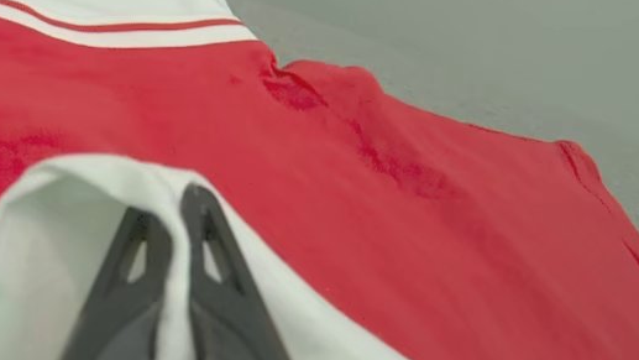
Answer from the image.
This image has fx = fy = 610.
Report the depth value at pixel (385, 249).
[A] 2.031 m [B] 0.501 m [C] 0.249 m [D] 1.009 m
C
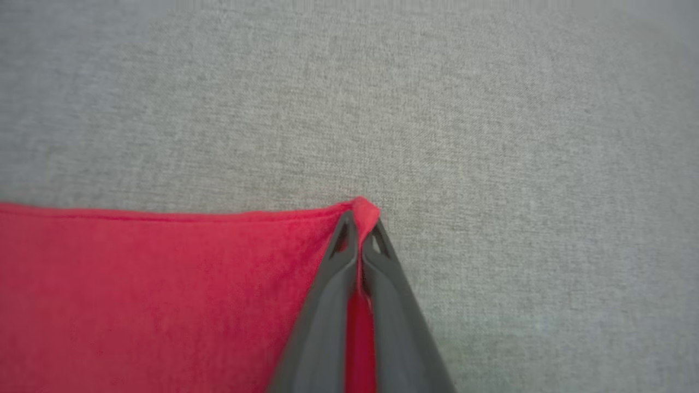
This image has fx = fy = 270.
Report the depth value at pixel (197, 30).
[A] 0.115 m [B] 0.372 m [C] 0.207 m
A
